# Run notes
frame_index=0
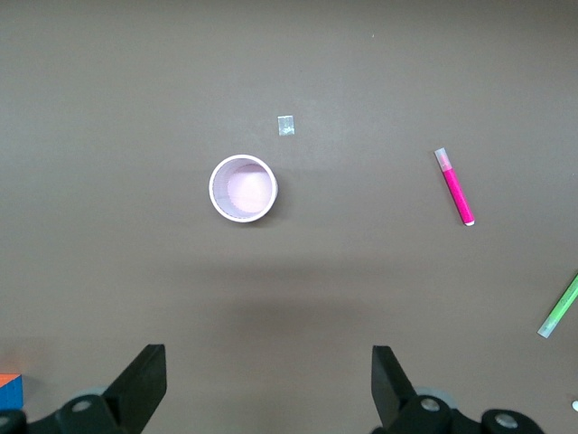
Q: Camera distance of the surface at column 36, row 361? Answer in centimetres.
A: 61.3
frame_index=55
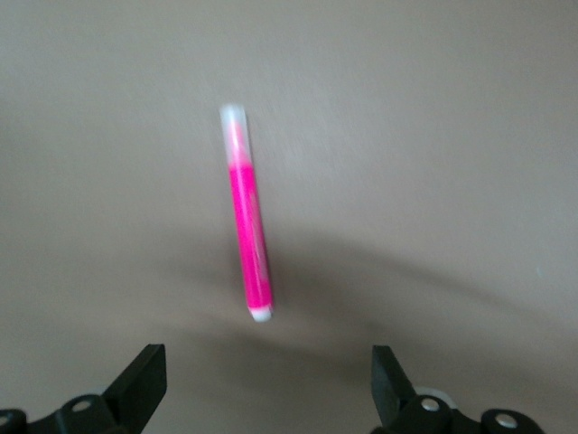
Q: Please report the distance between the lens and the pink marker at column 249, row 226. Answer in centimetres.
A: 21.4
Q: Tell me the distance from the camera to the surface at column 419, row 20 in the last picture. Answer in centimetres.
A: 20.5
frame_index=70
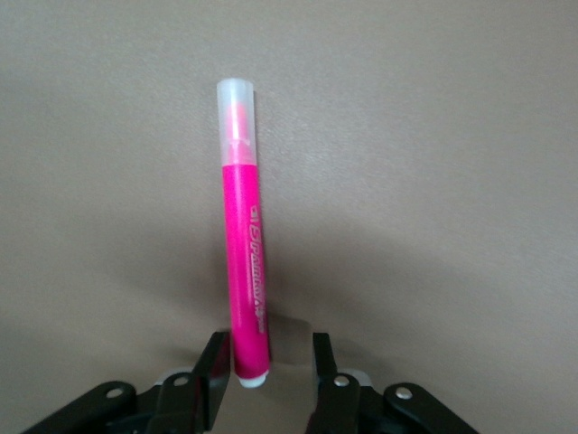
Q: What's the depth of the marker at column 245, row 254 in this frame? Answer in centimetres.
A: 14.6
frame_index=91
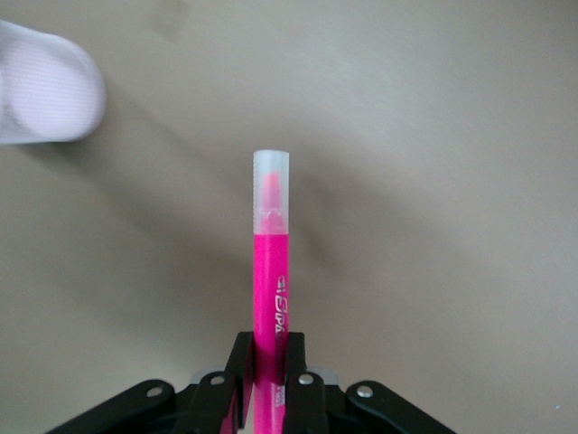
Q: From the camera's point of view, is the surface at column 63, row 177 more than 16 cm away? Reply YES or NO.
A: YES
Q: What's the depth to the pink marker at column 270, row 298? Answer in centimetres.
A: 14.9
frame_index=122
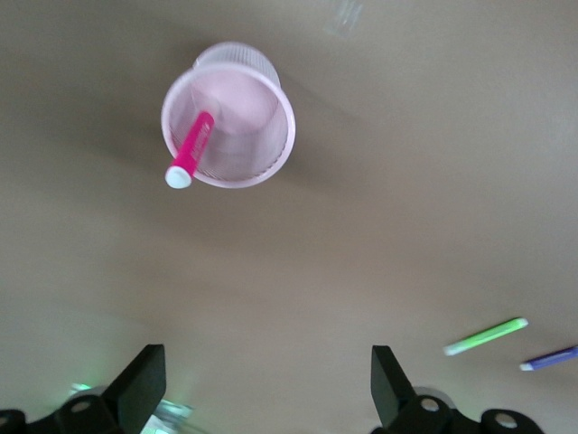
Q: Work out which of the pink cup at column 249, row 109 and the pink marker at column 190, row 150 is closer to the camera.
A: pink marker
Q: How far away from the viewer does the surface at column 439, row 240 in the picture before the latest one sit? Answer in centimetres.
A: 28.0
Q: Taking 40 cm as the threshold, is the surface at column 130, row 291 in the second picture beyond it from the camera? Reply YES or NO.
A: NO
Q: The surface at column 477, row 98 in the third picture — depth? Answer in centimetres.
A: 14.4
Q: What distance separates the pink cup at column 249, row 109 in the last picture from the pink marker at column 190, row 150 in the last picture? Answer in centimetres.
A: 9.4
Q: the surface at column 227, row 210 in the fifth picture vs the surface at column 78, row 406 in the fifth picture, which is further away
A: surface at column 227, row 210 in the fifth picture
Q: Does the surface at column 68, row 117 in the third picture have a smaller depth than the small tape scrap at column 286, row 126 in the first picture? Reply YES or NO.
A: YES
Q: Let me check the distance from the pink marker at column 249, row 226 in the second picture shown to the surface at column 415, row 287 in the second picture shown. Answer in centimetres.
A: 11.1
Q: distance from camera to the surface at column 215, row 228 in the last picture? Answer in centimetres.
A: 40.7
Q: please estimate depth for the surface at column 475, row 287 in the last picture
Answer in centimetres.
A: 50.9
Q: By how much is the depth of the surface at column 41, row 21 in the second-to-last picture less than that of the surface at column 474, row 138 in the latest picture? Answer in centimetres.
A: 9.5
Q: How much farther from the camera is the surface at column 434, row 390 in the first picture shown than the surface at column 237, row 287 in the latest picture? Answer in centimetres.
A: 12.5
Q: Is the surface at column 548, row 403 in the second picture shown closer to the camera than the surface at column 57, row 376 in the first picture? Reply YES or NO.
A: YES
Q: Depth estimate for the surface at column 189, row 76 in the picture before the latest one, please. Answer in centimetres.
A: 26.5
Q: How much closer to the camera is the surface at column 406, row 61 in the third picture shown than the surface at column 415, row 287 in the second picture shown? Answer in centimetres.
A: 7.7
